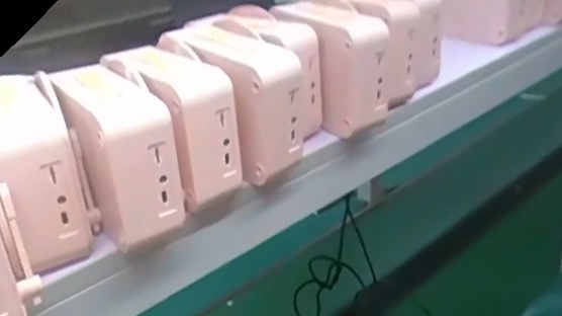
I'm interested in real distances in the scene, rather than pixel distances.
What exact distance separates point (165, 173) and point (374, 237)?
1338 mm

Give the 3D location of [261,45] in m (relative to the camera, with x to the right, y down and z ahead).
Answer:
(-0.015, -0.086, 0.446)

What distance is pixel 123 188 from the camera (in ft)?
1.156

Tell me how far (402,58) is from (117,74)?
271 mm

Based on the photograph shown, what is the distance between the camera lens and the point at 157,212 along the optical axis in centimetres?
37.2

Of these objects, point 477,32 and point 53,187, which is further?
point 477,32

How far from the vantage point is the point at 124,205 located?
357mm

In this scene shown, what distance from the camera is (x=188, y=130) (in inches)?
15.13

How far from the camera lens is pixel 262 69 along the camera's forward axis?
15.94 inches

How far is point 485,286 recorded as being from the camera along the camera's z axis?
135.0 centimetres

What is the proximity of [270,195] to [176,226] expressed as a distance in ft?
0.346

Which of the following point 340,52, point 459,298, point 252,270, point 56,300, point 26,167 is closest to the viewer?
point 26,167

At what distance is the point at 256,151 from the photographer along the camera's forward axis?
1.420 feet

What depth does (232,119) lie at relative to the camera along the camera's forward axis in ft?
1.338

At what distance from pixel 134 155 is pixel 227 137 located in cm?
7.9

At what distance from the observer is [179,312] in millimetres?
937

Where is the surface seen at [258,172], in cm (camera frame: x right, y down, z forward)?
(-1.7, 1.1, 44.1)

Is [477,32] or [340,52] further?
[477,32]

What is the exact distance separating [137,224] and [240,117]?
0.110 metres

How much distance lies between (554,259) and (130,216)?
44.34 inches

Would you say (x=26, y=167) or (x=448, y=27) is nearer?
(x=26, y=167)

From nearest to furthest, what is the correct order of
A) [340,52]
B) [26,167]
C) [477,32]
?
[26,167]
[340,52]
[477,32]

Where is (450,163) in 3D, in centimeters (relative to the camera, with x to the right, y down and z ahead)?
(36.7, 1.2, 126.4)
